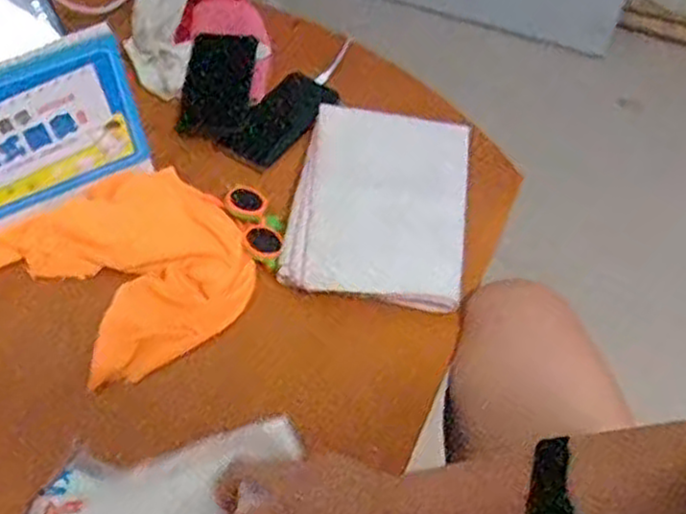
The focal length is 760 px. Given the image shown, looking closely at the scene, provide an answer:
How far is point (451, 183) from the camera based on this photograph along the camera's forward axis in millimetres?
801

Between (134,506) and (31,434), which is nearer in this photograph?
(134,506)

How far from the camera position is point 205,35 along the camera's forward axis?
90.7 centimetres

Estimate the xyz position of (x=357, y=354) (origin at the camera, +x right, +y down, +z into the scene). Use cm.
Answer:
(1.4, 9.2, 71.4)

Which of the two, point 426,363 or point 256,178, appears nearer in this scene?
point 426,363

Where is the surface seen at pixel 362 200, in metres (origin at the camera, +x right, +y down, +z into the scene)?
(0.020, -0.058, 0.783)

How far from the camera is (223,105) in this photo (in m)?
0.86

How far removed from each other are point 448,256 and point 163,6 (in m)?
0.46

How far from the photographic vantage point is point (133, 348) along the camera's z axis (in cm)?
69.6

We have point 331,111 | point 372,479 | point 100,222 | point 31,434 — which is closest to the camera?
point 372,479

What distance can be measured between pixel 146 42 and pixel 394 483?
0.61m

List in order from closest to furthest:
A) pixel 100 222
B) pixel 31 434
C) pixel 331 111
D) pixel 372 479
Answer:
pixel 372 479, pixel 31 434, pixel 100 222, pixel 331 111

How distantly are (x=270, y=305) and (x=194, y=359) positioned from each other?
0.09 metres

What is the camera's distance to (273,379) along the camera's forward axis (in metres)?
0.71

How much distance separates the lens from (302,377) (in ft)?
2.34

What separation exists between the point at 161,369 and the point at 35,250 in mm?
171

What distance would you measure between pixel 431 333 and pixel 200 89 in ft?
1.28

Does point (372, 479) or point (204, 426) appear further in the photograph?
point (204, 426)

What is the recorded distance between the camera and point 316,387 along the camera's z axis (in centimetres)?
71.3

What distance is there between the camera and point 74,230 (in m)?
0.74

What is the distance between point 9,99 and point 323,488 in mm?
440

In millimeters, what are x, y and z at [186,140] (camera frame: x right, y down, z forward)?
(-173, -129, 844)

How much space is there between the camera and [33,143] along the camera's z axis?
711mm
